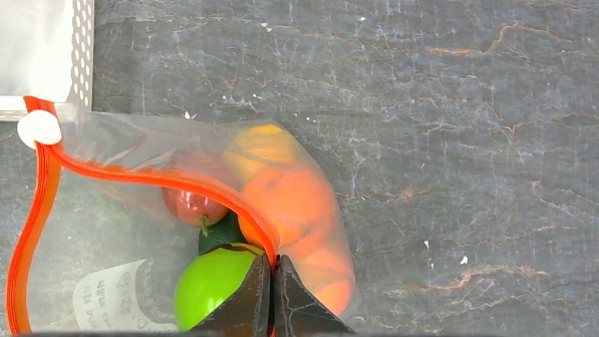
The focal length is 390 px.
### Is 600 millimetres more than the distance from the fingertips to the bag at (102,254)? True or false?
True

